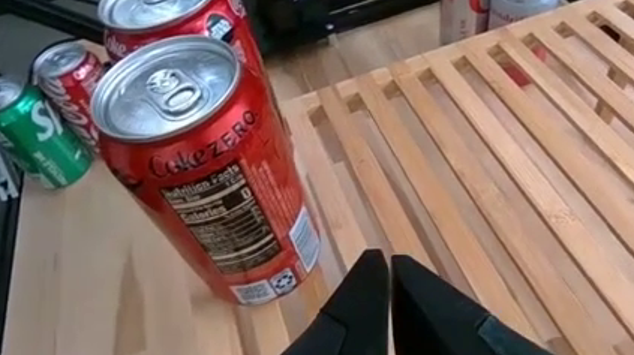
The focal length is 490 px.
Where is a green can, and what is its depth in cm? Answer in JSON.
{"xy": [15, 114], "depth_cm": 48.4}
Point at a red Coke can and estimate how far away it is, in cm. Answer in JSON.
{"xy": [171, 0], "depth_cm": 20.6}
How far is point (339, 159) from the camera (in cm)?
30.9
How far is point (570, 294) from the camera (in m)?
0.236
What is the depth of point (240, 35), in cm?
21.9
